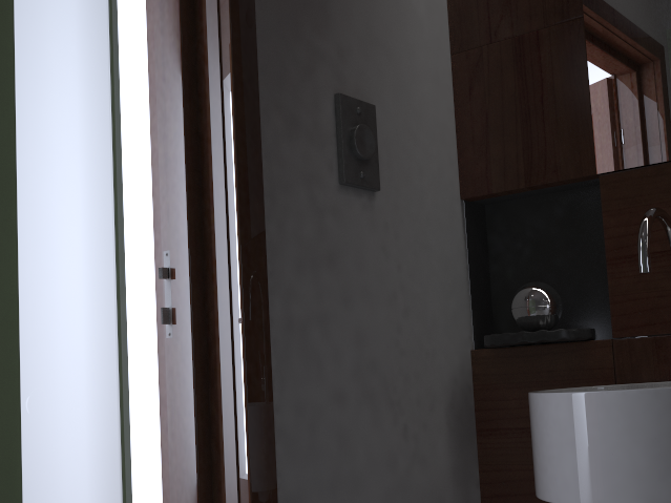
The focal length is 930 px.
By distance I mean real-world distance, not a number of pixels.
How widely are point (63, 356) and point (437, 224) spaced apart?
5.31ft

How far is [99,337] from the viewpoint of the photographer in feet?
0.99

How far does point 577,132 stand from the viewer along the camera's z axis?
181cm

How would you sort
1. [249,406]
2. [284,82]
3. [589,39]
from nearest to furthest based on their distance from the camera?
[249,406], [284,82], [589,39]

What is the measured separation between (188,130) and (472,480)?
0.91m

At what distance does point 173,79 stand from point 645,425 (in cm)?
89

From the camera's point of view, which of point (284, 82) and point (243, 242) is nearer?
point (243, 242)

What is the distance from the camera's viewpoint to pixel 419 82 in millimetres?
1898

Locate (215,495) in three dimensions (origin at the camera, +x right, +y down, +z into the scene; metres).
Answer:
(-0.18, 0.37, 1.42)

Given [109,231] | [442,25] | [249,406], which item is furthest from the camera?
[442,25]

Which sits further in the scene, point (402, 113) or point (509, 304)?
point (509, 304)

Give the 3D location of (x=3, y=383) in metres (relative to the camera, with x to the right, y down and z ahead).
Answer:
(-0.09, 0.04, 0.27)

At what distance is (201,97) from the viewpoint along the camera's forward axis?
1.50 meters

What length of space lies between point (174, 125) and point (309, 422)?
517mm

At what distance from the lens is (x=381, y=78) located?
179 centimetres

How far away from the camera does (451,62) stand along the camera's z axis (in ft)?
6.59

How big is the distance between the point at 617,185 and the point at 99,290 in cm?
157

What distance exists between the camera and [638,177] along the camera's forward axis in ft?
5.64

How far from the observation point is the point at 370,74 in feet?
5.78

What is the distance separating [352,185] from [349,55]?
9.8 inches

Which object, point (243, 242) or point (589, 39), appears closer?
point (243, 242)

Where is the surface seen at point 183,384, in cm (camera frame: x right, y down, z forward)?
(-23, 20, 144)

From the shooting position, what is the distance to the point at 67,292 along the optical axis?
11.6 inches
